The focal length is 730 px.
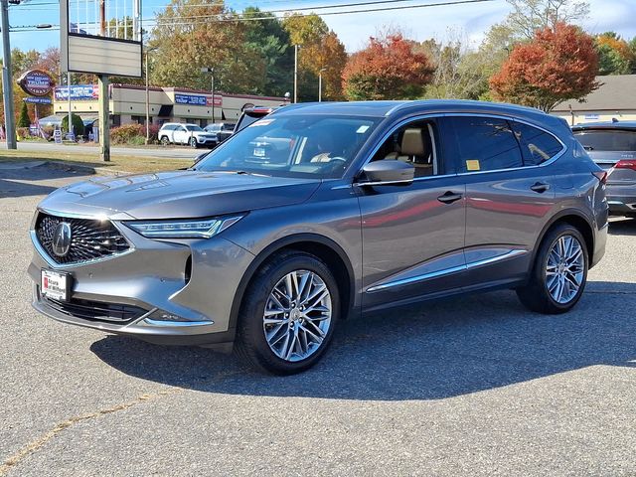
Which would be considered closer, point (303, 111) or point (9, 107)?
point (303, 111)

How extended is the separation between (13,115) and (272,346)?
33.2 meters

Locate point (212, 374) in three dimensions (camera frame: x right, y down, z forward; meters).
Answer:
(-0.68, 0.87, 4.69)

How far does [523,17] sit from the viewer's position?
57.0m

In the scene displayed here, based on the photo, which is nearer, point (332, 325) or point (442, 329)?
point (332, 325)

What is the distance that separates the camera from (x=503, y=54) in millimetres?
58438

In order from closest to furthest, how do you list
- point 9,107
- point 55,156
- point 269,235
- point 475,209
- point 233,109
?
point 269,235 < point 475,209 < point 55,156 < point 9,107 < point 233,109

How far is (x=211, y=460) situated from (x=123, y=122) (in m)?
64.5

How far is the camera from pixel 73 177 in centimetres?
2031

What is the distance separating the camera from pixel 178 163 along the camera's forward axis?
25.8 m

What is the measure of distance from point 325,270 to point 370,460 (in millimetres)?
1516

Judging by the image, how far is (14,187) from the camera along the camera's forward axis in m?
17.4

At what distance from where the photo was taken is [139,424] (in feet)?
12.7

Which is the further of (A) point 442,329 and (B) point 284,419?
(A) point 442,329

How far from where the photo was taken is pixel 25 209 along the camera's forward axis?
13398 mm

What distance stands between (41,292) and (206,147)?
45767mm

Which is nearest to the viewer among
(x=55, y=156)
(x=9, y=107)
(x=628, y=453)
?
(x=628, y=453)

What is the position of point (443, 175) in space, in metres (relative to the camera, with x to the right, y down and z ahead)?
(0.95, -0.48, 5.57)

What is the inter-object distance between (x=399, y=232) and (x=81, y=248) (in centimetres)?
212

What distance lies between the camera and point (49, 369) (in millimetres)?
4715

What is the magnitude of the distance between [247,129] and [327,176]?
1.44 meters

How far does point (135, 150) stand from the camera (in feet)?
130

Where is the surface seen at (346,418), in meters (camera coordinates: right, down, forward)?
(0.16, 0.99, 4.02)
